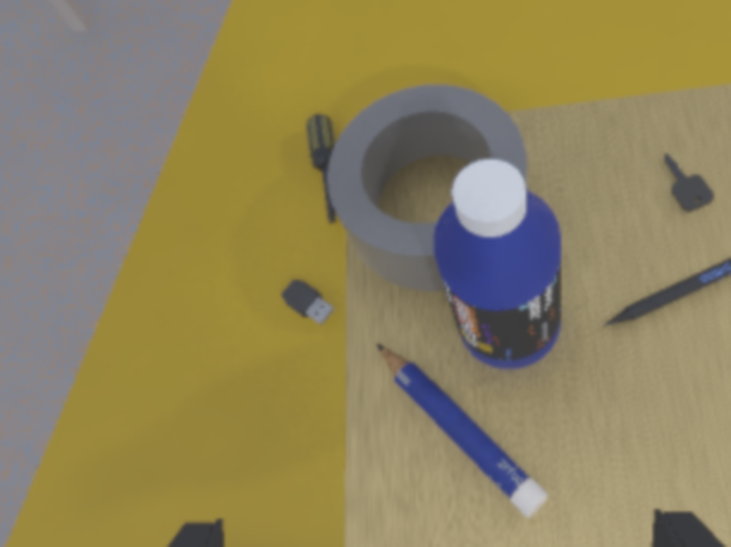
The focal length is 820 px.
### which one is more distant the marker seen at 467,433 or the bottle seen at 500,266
the marker

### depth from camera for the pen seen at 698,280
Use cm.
44.2 cm

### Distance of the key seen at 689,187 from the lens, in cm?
47.2 cm

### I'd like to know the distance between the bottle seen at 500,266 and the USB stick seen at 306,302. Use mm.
164 mm

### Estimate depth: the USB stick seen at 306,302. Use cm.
48.7 cm

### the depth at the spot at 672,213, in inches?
18.5 in

